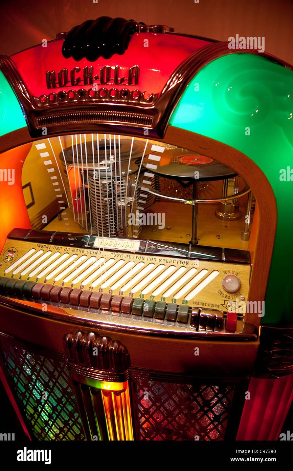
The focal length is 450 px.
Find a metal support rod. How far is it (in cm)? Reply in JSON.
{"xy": [195, 214], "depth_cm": 114.6}
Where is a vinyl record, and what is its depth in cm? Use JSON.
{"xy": [189, 166], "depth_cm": 116.4}
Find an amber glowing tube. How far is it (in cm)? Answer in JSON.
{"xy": [117, 411], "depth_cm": 115.7}
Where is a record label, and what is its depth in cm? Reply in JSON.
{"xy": [195, 159], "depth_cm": 120.7}
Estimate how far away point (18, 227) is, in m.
1.253
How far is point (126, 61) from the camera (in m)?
0.923
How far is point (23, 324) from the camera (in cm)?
111.2
